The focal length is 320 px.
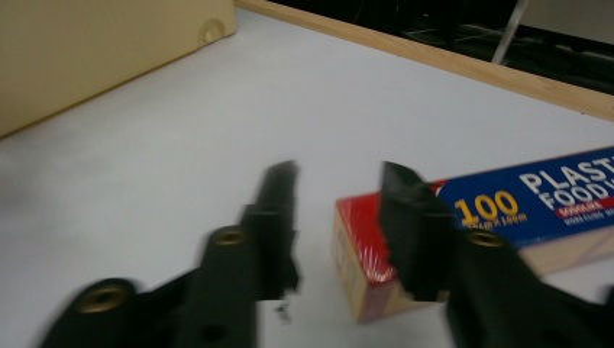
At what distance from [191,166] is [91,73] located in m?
0.17

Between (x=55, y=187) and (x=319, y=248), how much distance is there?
0.22 m

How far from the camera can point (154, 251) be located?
0.21 meters

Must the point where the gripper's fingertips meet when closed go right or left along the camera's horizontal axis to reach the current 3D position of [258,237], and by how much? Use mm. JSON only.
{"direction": "left", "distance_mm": 21}

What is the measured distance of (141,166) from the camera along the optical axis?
0.27 m

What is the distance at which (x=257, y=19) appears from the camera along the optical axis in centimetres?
49.2

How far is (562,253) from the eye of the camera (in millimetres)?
174

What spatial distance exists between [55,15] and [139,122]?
4.43 inches

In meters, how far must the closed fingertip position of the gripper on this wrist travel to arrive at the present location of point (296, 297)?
0.11

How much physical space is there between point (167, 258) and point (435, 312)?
0.17 meters

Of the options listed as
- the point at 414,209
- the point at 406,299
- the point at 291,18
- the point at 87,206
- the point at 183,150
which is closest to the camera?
the point at 414,209

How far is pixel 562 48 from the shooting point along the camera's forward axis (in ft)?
5.55

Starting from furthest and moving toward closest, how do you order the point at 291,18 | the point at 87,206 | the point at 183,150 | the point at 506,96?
the point at 291,18
the point at 506,96
the point at 183,150
the point at 87,206

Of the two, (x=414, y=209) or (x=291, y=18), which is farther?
(x=291, y=18)

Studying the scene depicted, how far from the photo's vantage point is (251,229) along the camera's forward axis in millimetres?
76

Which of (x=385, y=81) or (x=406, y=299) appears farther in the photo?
(x=385, y=81)

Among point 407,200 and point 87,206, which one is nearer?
point 407,200

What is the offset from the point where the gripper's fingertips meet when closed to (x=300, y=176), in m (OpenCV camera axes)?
(-0.014, -0.004, 0.149)

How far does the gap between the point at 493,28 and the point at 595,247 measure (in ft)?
5.95

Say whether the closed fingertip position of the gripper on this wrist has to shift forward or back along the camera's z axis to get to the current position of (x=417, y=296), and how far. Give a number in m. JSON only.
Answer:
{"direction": "back", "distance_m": 0.030}

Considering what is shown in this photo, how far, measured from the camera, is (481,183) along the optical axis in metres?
0.18

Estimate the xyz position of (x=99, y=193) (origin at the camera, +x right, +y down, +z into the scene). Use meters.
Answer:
(-0.166, 0.016, 0.250)

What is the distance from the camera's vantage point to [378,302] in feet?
0.53

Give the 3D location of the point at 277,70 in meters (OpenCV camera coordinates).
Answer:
(-0.035, -0.125, 0.381)

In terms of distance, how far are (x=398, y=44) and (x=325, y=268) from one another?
35.2cm

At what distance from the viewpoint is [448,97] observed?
0.34 meters

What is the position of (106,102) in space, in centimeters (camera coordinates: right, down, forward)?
(-21.7, -7.7, 33.9)
